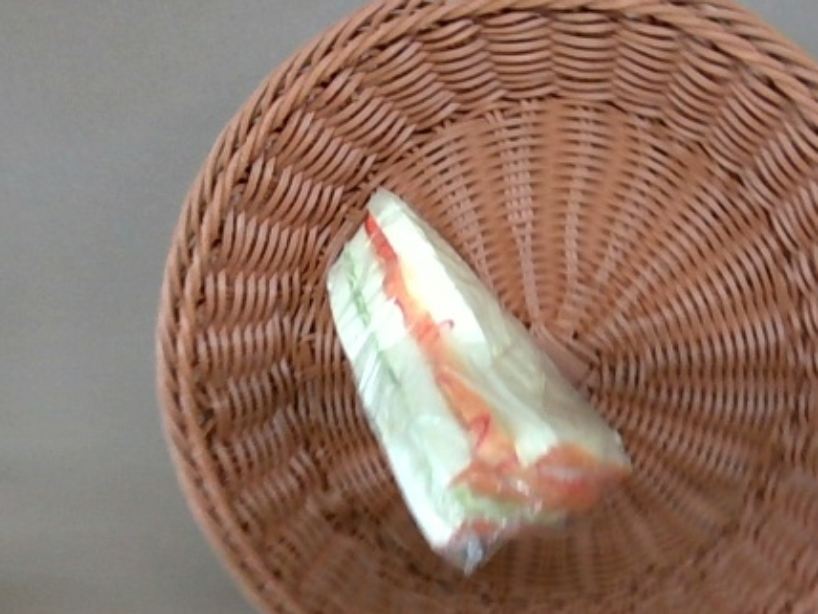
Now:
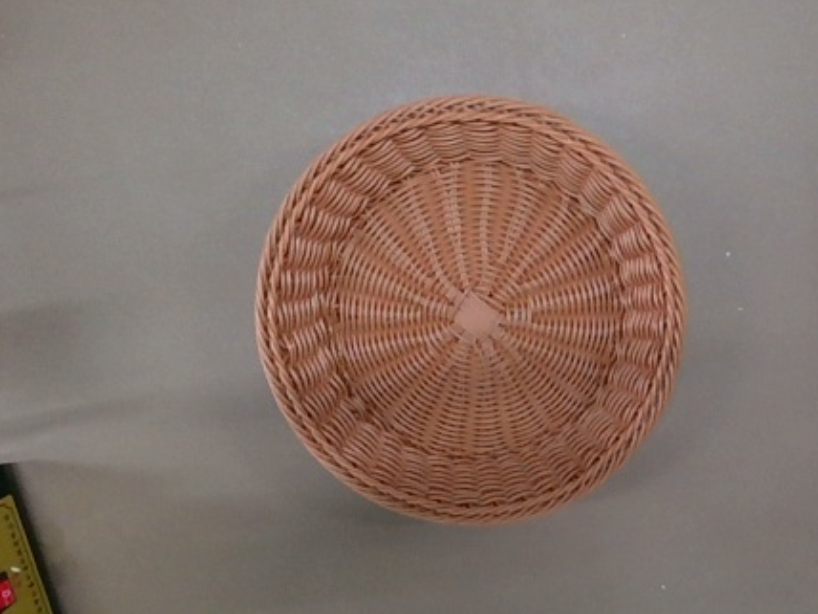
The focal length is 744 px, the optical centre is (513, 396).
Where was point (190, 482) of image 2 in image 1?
[67, 603]
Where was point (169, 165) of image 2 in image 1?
[47, 84]
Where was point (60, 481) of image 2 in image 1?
out of view
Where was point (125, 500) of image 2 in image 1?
out of view
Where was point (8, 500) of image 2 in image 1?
out of view
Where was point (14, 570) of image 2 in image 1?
out of view
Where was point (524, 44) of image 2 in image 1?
out of view
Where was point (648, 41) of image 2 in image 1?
out of view
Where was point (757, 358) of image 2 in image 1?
out of view
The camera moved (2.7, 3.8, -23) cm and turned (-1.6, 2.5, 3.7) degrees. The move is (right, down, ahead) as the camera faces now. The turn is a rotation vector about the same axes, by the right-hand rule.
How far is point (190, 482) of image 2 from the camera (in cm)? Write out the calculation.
Match in image 1: (67, 603)
Lens distortion: small
With the camera's turn undone = (67, 603) rotated by (1.6, -2.5, -3.7) degrees = (40, 616)
Disparity in x = 40 - 190 = -150 px
Pixels from centre = 40 - 513 = -473 px
Depth = (focal length · move right - pixels from centre · move ahead) / disparity = (744 · 2.7 - (-473) · (-23)) / (-150) = (2008.8 - 10879) / (-150) = -8870.2 / (-150) = 59.1 cm
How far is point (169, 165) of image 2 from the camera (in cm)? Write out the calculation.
Match in image 1: (47, 84)
Lens distortion: small
With the camera's turn undone = (47, 84) rotated by (1.6, -2.5, -3.7) degrees = (-26, 83)
Disparity in x = -26 - 169 = -195 px
Pixels from centre = -26 - 513 = -539 px
Depth = (focal length · move right - pixels from centre · move ahead) / disparity = (744 · 2.7 - (-539) · (-23)) / (-195) = (2008.8 - 12397) / (-195) = -10388.2 / (-195) = 53.3 cm
